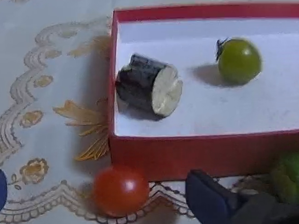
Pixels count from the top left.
Report the depth value at the red cherry tomato @ <120, 189>. -> approximately 6.3 inches
Report the depth value at the tray @ <199, 151>. -> approximately 6.6 inches
What's the minimum gripper opening that fits around the red cherry tomato @ <120, 189>? -> approximately 1.1 inches
